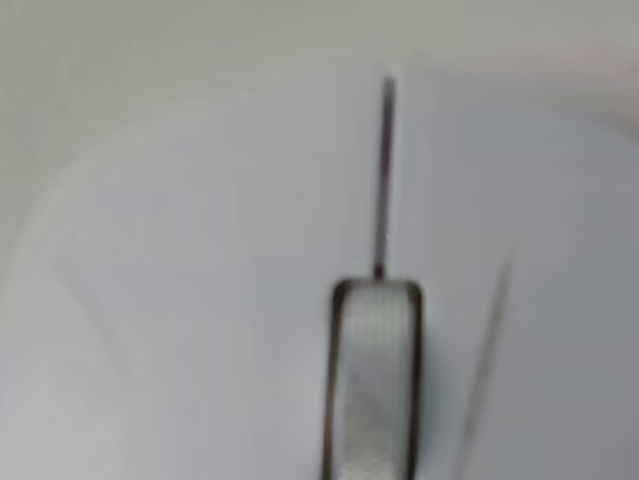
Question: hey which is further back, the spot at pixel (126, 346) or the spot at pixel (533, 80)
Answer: spot at pixel (533, 80)

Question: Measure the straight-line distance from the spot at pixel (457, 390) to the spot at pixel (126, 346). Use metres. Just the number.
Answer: 0.026

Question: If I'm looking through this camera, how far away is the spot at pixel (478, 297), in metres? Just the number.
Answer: 0.107

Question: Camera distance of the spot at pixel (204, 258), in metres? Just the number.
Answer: 0.109

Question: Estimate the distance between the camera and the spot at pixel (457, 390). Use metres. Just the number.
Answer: 0.105

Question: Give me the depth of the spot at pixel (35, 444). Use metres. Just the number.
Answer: 0.108

